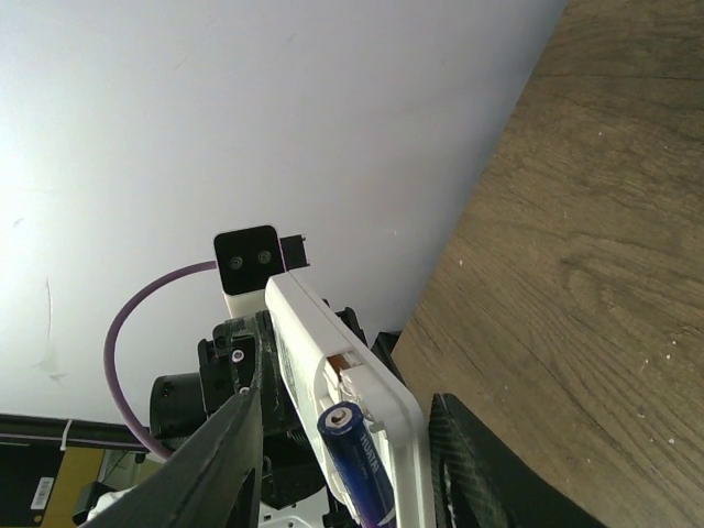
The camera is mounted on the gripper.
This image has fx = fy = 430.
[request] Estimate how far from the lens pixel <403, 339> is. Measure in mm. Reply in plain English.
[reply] Pixel <403, 339> appears at a camera distance of 694 mm.
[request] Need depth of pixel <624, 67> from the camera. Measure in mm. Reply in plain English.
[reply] The image puts pixel <624, 67> at a depth of 430 mm.
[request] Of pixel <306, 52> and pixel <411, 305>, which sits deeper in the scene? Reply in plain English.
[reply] Between pixel <411, 305> and pixel <306, 52>, the one that lies farther from the camera is pixel <411, 305>.
